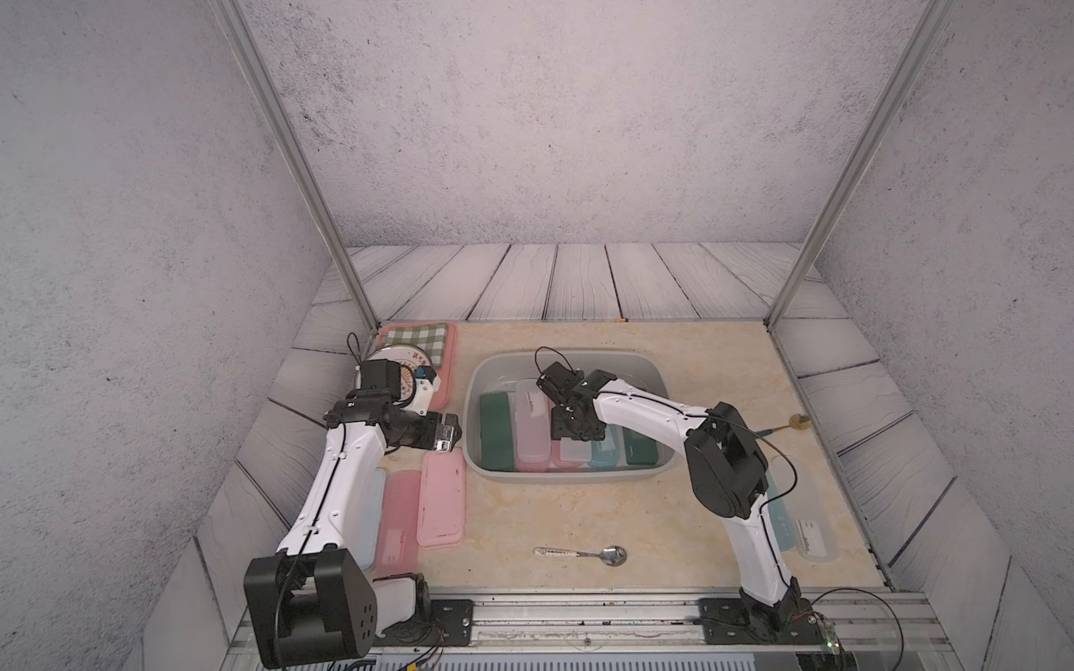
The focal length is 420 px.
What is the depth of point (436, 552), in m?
0.83
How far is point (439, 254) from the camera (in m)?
1.10
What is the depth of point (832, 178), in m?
0.94
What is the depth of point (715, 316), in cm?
127.2
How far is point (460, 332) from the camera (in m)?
1.22
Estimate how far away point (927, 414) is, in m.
0.77
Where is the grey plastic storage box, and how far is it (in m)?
(502, 429), 0.965 m
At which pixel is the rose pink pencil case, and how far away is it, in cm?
(397, 543), 82.4 cm
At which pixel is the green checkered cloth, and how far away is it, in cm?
(429, 337), 118.5 cm
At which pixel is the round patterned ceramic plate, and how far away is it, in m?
(408, 357), 1.121 m
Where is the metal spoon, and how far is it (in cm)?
(615, 556), 79.6 cm
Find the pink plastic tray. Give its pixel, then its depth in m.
(444, 373), 1.110 m
